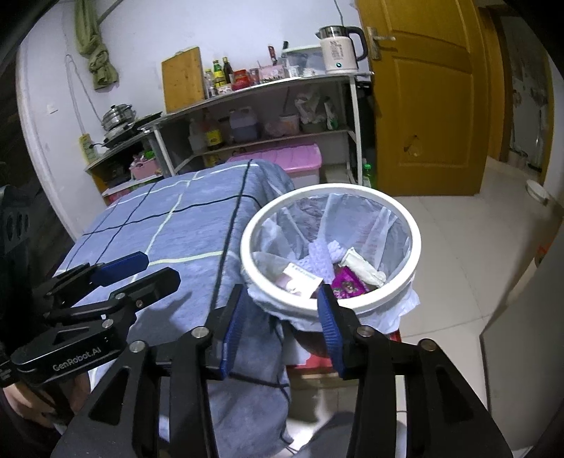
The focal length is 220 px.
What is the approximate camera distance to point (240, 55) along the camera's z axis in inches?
38.54

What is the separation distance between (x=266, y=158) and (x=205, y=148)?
1.514 ft

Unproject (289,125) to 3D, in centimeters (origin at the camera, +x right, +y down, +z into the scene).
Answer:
(5.4, -63.9, 113.1)

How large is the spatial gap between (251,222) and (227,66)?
1.267 metres

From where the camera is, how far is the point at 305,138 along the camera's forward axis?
1218 millimetres

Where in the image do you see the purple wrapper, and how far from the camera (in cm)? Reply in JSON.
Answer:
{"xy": [347, 285], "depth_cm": 26.5}

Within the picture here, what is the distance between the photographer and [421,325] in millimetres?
597

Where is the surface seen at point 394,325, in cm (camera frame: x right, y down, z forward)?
(14.0, 10.9, 22.5)

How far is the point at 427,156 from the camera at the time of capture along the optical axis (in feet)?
3.170

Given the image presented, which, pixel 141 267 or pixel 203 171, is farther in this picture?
pixel 203 171

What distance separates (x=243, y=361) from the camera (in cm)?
21.1

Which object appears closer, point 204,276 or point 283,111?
point 204,276

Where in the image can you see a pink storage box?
(282,159)

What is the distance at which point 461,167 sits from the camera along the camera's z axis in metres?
0.943

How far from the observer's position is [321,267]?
31.5 centimetres

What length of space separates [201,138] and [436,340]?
5.181 feet

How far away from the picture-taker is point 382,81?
0.766 meters

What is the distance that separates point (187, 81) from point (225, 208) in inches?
50.44

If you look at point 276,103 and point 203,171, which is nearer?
point 203,171
